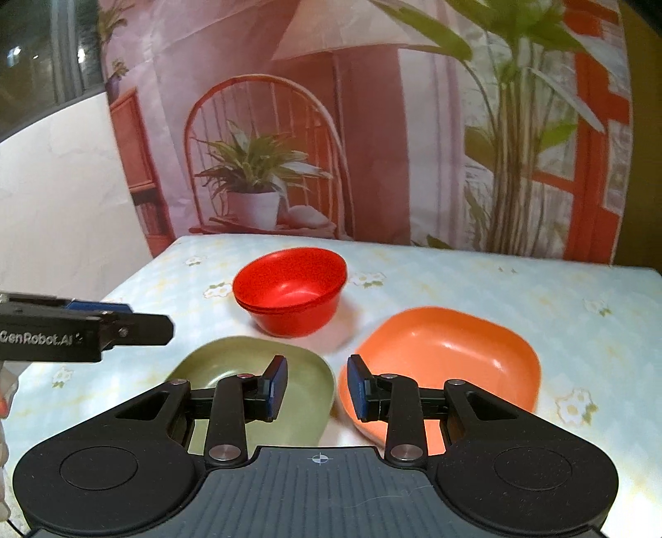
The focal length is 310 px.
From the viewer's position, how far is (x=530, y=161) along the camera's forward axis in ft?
1.173

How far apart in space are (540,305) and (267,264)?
321mm

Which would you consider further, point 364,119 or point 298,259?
point 364,119

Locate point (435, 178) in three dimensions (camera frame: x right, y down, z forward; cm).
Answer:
(18.9, -17.8, 45.4)

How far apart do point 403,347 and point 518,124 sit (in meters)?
0.371

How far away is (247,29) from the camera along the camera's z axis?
1.361ft

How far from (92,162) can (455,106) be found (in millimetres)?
1069

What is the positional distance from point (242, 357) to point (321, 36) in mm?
496

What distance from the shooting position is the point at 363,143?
18.61 inches

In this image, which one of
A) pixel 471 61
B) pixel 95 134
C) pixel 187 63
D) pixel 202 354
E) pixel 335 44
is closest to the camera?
pixel 202 354

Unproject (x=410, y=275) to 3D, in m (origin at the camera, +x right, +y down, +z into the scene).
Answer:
(0.115, -0.018, 0.381)

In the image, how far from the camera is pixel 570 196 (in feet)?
1.137

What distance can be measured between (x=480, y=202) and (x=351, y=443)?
0.414 metres

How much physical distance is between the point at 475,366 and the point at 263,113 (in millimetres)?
539

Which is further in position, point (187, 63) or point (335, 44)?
point (187, 63)

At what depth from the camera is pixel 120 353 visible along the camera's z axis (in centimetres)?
33.1

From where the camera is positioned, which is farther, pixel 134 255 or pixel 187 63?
pixel 134 255

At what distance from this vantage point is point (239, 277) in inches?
12.74

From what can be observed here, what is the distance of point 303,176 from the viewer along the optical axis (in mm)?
555

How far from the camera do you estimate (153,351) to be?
328mm

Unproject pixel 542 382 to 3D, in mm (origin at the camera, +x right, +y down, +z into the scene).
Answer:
(195, 81, 209)

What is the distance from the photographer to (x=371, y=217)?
21.57 inches

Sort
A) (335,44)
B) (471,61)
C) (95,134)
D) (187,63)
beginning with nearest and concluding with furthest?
(471,61) < (335,44) < (187,63) < (95,134)
